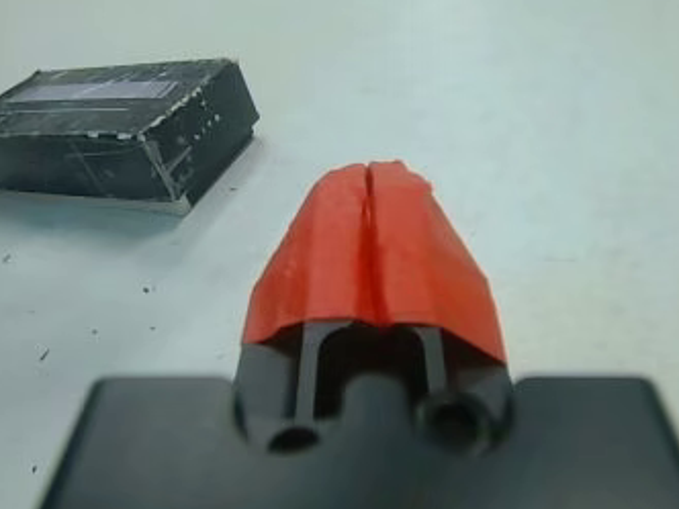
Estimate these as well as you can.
| point (187, 121) distance from lens | 200 millimeters |
| point (248, 43) farther than point (500, 285) by | 142 millimeters |
| depth excess of point (489, 37) over point (9, 324) | 52 millimeters |
| further back: point (303, 160) or point (326, 27) | point (326, 27) |
